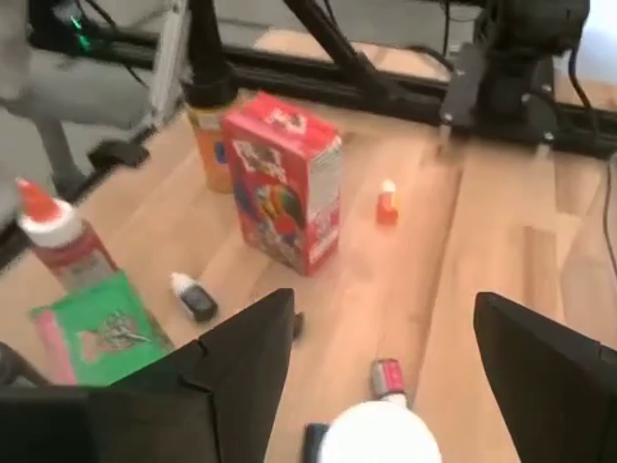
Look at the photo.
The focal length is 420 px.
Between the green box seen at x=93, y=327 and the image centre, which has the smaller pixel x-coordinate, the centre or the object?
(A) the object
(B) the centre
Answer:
A
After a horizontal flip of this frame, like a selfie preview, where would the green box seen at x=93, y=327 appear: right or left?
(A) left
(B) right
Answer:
B
